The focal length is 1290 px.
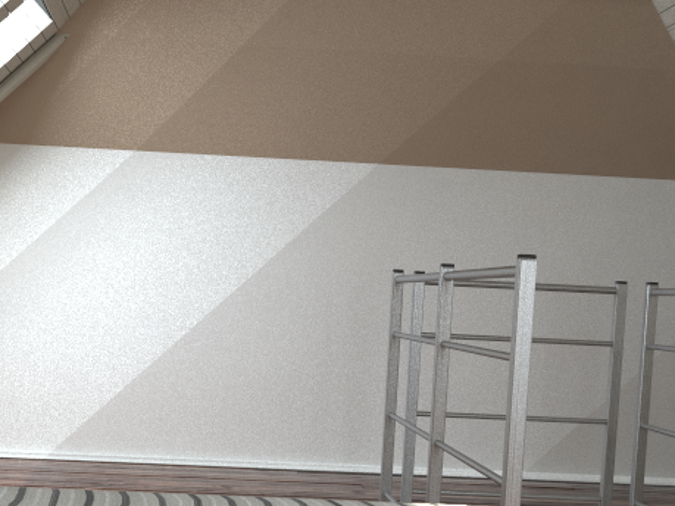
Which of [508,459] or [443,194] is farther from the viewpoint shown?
[443,194]

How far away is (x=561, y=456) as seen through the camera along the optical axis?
554cm

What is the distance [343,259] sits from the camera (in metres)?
5.46

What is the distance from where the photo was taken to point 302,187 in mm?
5452

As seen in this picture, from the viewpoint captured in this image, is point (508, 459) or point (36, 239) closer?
point (508, 459)

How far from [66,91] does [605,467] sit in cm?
257

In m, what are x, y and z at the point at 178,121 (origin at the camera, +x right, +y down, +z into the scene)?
(-0.65, -0.53, 5.32)

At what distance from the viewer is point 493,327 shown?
5.53m

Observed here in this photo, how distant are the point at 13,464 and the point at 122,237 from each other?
1.03m

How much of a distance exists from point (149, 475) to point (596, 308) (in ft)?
6.65

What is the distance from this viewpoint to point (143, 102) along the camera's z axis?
526 centimetres

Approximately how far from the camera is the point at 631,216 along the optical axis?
561 centimetres

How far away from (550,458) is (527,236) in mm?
950

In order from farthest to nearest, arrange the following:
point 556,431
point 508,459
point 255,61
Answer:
point 556,431
point 255,61
point 508,459

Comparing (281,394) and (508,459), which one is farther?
(281,394)

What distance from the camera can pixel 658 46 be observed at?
17.3ft

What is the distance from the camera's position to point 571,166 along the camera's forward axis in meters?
5.56

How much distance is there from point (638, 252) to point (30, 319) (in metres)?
2.58

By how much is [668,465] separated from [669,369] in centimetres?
41

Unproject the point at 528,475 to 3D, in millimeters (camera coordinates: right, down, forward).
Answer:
(815, 950, 5500)

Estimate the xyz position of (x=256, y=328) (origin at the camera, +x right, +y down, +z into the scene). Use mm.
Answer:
(-339, 318, 5414)

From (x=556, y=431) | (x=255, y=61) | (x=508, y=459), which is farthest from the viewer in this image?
(x=556, y=431)

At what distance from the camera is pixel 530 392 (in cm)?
553
